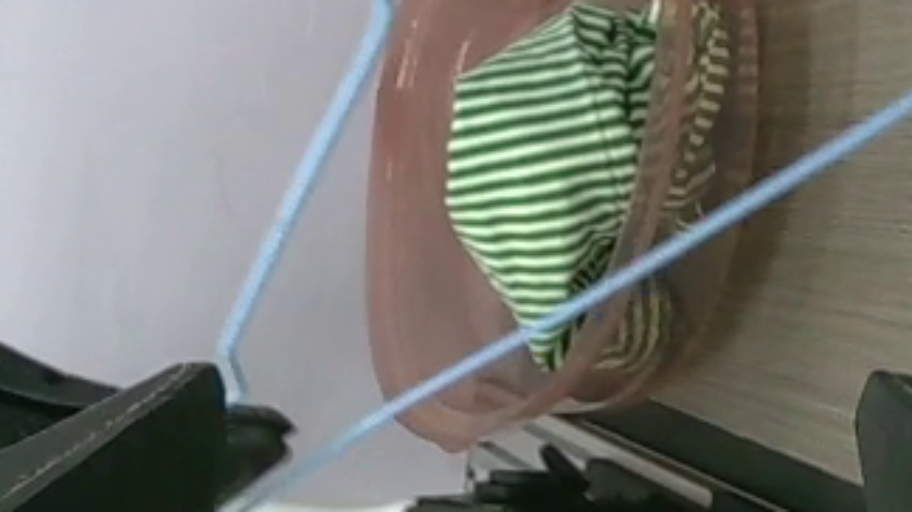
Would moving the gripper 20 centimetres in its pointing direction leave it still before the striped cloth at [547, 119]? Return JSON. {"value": true}
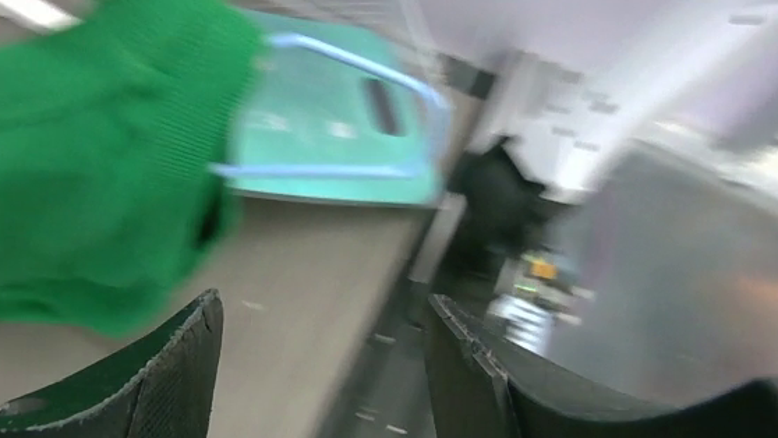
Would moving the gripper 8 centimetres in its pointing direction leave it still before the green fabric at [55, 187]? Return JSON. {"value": false}
